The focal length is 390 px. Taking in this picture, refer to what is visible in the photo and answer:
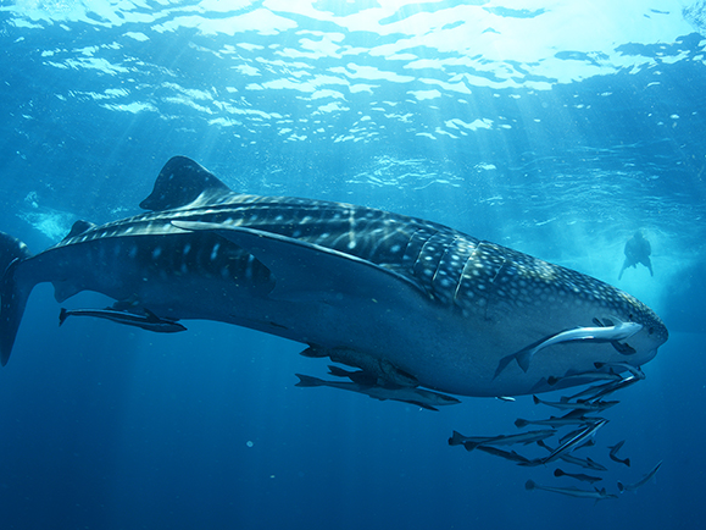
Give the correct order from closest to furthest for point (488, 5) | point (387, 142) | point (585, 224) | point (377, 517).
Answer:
point (488, 5)
point (387, 142)
point (585, 224)
point (377, 517)

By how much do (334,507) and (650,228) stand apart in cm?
3830

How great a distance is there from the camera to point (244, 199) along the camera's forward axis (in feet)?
13.4

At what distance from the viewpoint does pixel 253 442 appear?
74.4m

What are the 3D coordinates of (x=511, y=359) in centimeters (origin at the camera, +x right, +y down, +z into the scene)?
(97, 58, 243)

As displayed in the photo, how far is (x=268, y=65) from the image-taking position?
42.8 ft

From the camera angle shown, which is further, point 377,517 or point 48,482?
point 377,517

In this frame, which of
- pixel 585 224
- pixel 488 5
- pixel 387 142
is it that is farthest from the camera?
pixel 585 224

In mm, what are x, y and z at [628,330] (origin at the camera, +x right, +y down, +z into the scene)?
(1472, 348, 2154)

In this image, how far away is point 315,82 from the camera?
1368 cm

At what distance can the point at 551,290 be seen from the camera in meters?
2.53

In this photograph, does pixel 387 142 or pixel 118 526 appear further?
pixel 118 526

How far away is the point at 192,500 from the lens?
1437 inches

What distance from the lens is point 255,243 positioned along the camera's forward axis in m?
2.20

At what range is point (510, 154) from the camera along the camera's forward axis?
17.3 metres

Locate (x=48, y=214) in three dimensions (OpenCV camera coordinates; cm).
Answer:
(-2197, -366, 2717)

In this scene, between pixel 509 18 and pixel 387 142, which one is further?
pixel 387 142

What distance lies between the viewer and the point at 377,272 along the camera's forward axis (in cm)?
221

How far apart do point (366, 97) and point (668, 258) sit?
1121 inches

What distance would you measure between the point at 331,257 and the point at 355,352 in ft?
3.07

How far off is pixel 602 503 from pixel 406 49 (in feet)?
158

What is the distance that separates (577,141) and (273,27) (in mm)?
12555

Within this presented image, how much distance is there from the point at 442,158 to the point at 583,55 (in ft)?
21.4
